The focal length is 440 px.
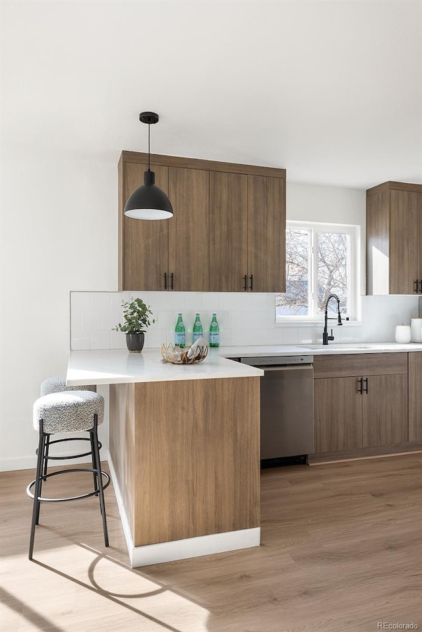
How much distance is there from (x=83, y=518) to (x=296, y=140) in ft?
9.67

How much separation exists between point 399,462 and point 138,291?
8.64ft

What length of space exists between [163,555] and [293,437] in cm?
163

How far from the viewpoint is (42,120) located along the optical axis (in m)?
2.91

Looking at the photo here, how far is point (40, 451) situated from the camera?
7.52 feet

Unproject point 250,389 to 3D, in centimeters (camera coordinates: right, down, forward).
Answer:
(22, 40, 240)

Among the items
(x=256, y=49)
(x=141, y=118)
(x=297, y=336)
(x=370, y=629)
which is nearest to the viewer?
(x=370, y=629)

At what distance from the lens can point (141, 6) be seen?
1802 mm

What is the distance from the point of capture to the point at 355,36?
2.01 m

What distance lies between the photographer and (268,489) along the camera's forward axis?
10.4ft

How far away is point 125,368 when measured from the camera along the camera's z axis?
8.05ft

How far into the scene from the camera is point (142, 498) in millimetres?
2199

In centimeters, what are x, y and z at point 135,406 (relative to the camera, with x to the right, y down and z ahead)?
(-37, 45, 218)

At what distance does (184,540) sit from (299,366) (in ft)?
5.70

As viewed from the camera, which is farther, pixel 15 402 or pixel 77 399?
pixel 15 402

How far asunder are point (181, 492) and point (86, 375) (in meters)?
0.78

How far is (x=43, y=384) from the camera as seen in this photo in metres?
3.03

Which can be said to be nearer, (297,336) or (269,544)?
(269,544)

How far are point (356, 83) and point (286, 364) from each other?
2.04 metres

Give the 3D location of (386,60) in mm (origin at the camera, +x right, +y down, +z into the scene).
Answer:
(880, -1277, 2205)

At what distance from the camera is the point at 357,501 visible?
2949mm

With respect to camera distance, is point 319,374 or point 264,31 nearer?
point 264,31

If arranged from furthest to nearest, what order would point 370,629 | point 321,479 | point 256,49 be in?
point 321,479, point 256,49, point 370,629
